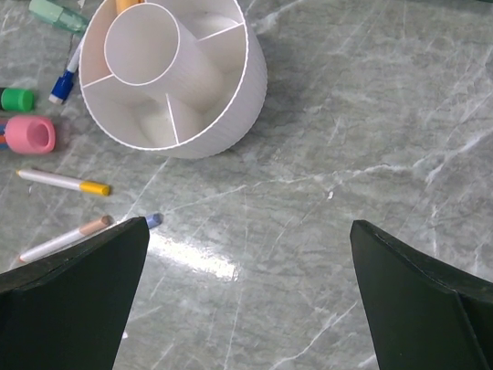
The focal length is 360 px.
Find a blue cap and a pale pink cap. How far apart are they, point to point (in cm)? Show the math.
Blue cap: pixel (156, 216), depth ≈ 37.5 cm
Pale pink cap: pixel (30, 134), depth ≈ 38.1 cm
Difference across the image ≈ 16.3 cm
Depth difference = 38.1 − 37.5 = 0.6 cm
Distance = √(difference across the image² + depth difference²) = √(16.3² + 0.6²) = 16.3 cm
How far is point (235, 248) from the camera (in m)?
0.356
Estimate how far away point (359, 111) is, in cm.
33.4
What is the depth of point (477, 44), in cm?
31.3
